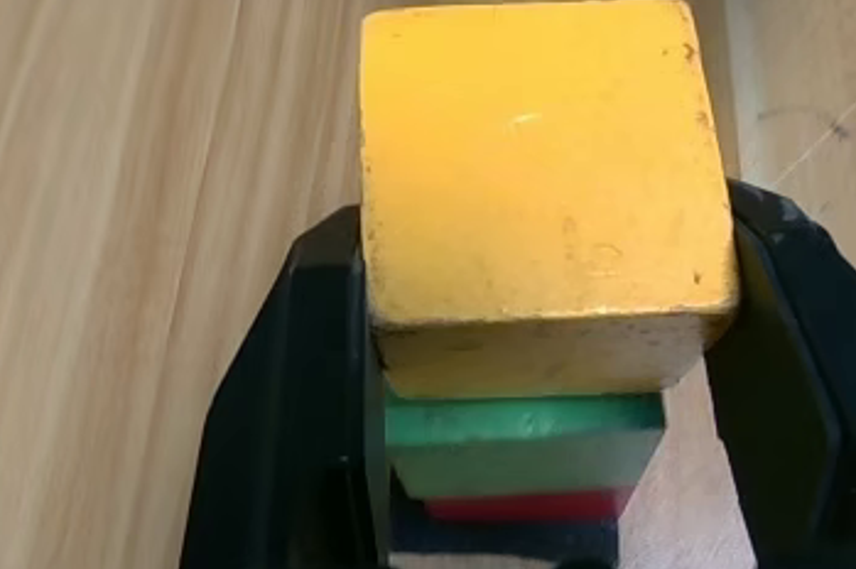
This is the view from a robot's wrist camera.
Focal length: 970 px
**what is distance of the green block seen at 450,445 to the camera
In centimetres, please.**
Close to 13.1 cm.

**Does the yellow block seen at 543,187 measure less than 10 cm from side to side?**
Yes.

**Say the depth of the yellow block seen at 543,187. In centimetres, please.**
About 10.9 cm from the camera.

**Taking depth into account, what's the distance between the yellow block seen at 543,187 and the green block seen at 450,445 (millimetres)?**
About 42 mm apart.

